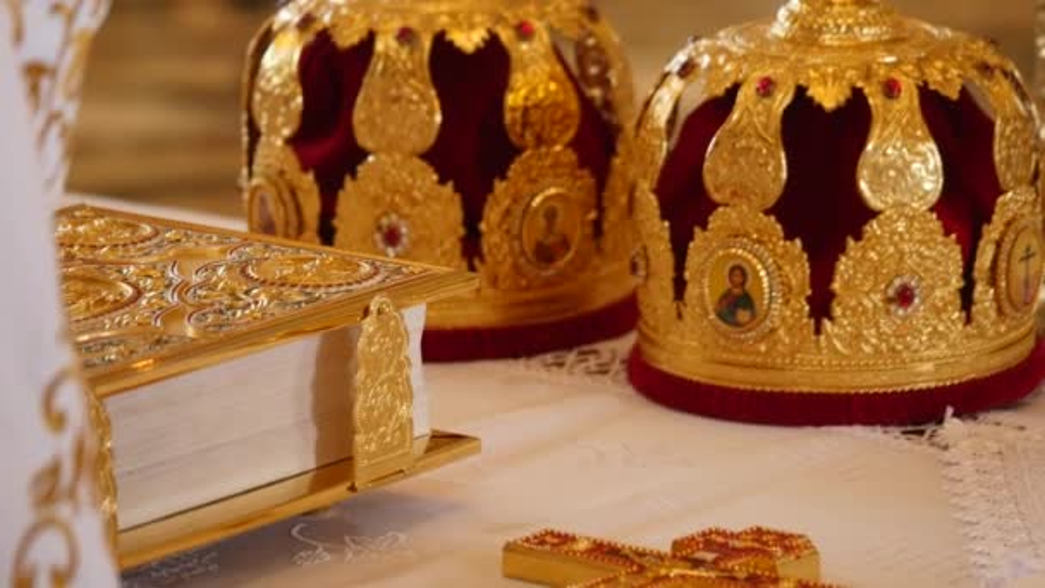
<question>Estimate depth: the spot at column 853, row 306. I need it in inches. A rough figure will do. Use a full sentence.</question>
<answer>The spot at column 853, row 306 appears at a camera distance of 67 in.</answer>
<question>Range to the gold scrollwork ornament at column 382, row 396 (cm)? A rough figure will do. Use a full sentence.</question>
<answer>From the viewpoint of this photo, the gold scrollwork ornament at column 382, row 396 is 148 cm away.</answer>
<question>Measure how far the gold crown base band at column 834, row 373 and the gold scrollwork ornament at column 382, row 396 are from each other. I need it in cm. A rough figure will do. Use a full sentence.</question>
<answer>The distance of the gold crown base band at column 834, row 373 from the gold scrollwork ornament at column 382, row 396 is about 31 cm.</answer>
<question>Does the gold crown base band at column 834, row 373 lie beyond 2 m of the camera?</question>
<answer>No</answer>
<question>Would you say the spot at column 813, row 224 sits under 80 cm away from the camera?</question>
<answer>No</answer>
